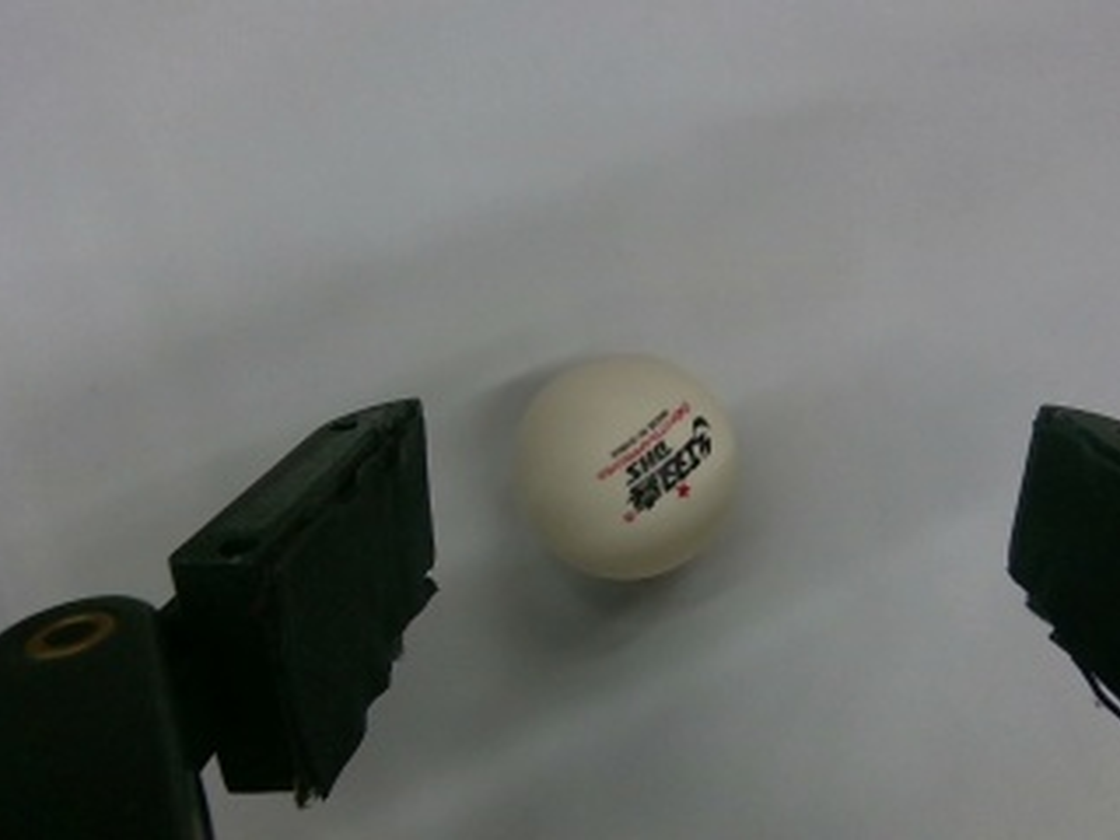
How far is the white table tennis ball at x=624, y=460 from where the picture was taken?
Approx. 4.6 inches
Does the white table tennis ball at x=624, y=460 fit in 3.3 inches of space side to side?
Yes
